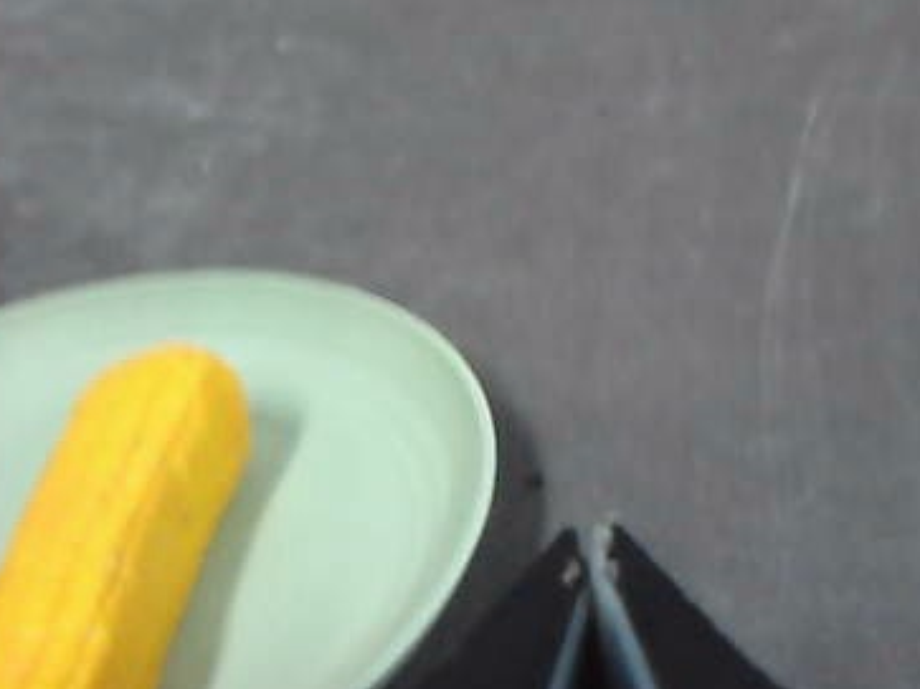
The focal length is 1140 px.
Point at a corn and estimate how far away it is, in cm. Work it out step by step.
Pixel: (57, 670)
Opposite edges: (8, 545), (178, 617)
Span in pixels = sqrt((178 - 8)**2 + (617 - 545)**2) = 185 px
Physical span ~ 3.9 cm
Distance from the camera = focal length * physical span / span in pixels = 1140 * 3.9 / 185 = 24.0 cm
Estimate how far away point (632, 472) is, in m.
0.315
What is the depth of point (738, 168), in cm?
45.9
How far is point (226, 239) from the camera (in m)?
0.435
